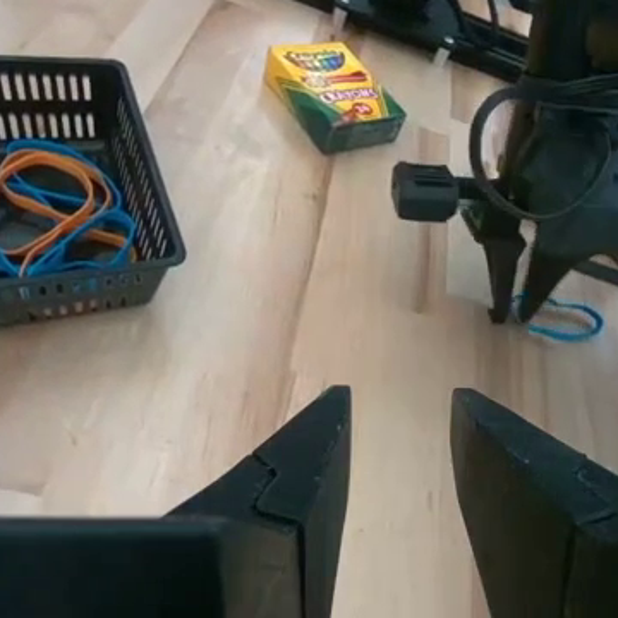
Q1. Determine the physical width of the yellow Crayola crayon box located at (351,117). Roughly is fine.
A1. 11 centimeters

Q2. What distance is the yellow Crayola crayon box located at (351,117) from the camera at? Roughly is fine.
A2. 41 centimeters

